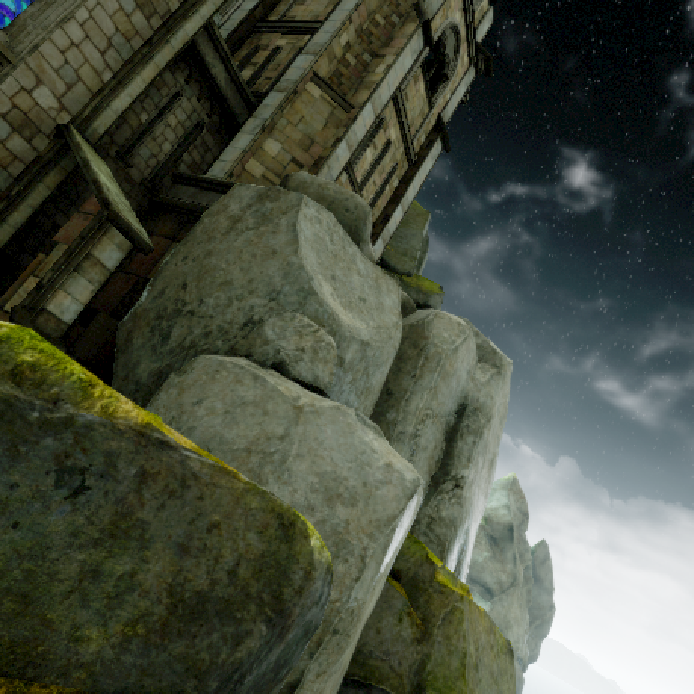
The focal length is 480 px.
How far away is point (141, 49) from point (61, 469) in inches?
481

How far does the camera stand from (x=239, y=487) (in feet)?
8.20

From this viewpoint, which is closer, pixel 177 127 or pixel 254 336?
pixel 254 336

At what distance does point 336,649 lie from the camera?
5.92 m

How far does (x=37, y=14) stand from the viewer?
10.3 m

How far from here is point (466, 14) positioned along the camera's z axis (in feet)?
63.9

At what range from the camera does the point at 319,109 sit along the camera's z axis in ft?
48.4

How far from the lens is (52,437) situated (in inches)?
88.4

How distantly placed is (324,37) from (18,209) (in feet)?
33.3

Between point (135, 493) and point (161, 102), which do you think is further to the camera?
point (161, 102)

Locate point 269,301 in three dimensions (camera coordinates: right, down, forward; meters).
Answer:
(-1.39, -0.81, 9.20)

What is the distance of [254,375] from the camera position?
7.64 meters

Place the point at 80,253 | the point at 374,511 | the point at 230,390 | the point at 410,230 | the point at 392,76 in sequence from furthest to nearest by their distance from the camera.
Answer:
the point at 410,230 → the point at 392,76 → the point at 80,253 → the point at 230,390 → the point at 374,511

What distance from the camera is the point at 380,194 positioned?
1809cm

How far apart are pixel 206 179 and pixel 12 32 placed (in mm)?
4310

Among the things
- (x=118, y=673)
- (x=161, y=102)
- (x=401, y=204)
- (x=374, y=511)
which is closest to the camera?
(x=118, y=673)

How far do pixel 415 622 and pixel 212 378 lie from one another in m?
6.30

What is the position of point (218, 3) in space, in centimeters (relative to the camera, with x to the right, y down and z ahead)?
(-301, -818, 1242)

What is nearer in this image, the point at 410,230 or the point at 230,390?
the point at 230,390

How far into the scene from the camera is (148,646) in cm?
205

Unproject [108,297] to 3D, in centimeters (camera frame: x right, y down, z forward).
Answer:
(-556, -112, 1197)

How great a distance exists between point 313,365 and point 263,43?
13989 mm

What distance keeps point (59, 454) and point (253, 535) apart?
95 cm
